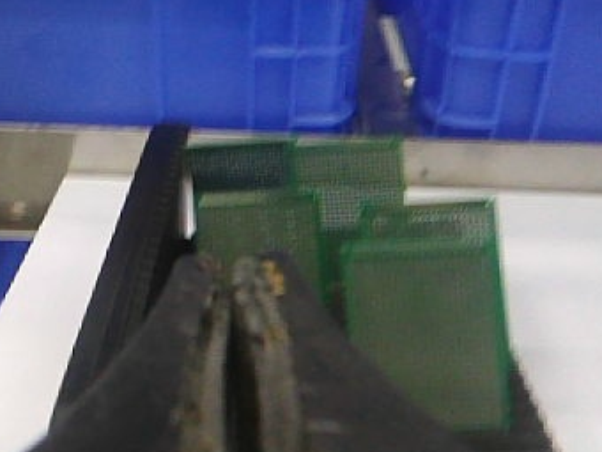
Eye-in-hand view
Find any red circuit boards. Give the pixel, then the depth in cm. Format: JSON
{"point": null, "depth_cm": null}

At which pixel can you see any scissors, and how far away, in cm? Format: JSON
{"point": null, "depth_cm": null}

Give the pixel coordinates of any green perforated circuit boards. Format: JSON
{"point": [424, 303]}

